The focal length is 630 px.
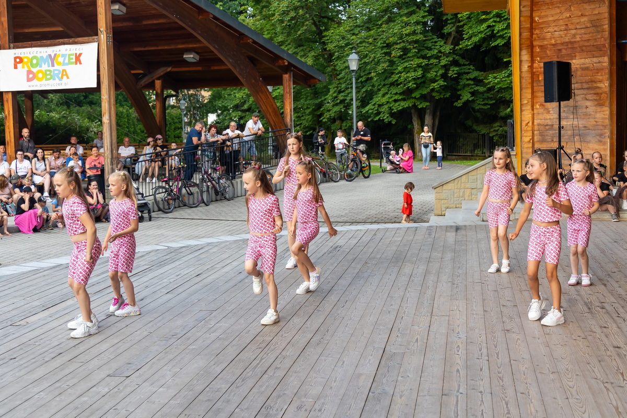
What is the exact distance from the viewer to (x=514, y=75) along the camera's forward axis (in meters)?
14.6

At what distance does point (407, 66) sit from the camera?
99.6 feet

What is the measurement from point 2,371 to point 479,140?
31065mm

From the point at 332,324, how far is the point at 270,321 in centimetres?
52

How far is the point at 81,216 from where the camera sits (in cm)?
508

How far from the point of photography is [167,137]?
40.0 meters

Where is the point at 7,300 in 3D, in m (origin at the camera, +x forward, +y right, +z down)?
(6.32, -3.05, 0.92)

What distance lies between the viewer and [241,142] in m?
17.3

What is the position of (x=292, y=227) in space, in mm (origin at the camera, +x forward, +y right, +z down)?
(6578, -214, 187)

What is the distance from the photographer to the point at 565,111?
13.0 m

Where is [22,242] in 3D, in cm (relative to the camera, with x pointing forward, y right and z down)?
(1059, -486, 56)

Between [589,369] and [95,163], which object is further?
[95,163]

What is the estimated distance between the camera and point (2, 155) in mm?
15656

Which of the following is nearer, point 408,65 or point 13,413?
point 13,413

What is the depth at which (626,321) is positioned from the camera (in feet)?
16.7

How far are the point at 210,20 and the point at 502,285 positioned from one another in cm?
1237

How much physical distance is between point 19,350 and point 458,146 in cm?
3099

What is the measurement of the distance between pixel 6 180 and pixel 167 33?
747 cm

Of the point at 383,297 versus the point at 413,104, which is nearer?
the point at 383,297

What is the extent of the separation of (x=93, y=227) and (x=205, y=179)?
1075 centimetres

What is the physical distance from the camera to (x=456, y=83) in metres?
32.4

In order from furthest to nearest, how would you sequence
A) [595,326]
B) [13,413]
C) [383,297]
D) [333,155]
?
[333,155] → [383,297] → [595,326] → [13,413]

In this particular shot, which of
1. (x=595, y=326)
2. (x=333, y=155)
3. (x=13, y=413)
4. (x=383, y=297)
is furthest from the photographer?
(x=333, y=155)
